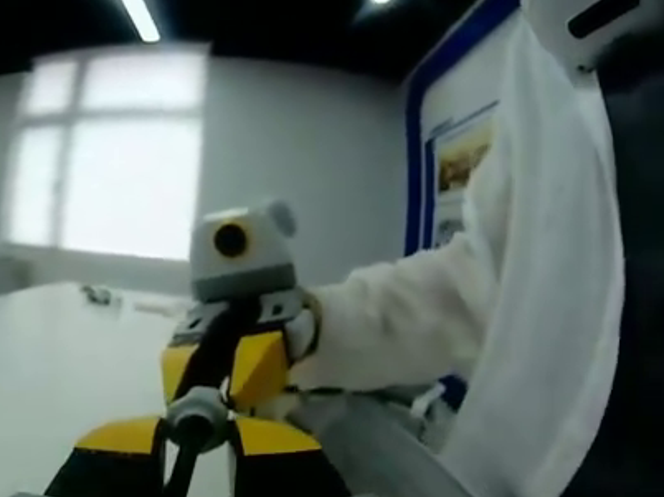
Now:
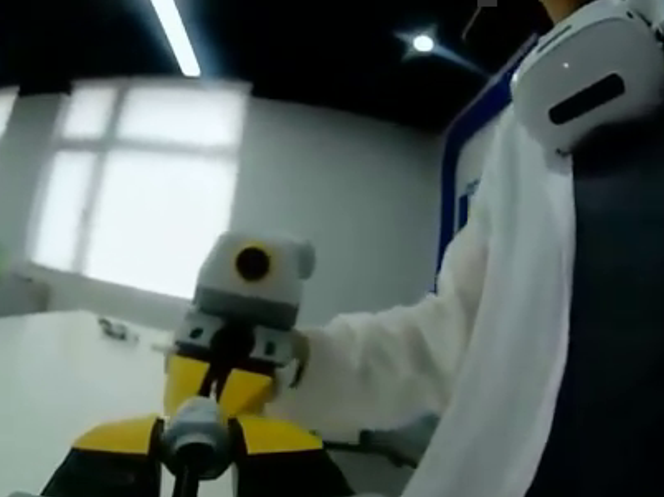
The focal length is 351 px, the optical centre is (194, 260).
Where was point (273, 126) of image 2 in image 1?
[235, 83]
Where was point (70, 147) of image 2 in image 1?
[35, 124]
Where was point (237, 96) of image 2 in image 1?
[197, 56]
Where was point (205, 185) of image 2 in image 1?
[172, 146]
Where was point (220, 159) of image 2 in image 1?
[185, 119]
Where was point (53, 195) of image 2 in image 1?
[24, 173]
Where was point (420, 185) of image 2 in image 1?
[385, 132]
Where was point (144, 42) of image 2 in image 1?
[101, 13]
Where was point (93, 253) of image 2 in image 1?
[68, 225]
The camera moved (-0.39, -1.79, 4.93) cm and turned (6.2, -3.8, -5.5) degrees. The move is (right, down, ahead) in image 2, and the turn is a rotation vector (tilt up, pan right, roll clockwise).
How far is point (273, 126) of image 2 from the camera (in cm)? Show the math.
Match in image 1: (235, 83)
Lens distortion: too large to triangulate
Depth by eye ≈ 250.8 cm
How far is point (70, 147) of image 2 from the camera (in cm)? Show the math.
Match in image 1: (35, 124)
Lens distortion: too large to triangulate
Depth by eye ≈ 284.3 cm
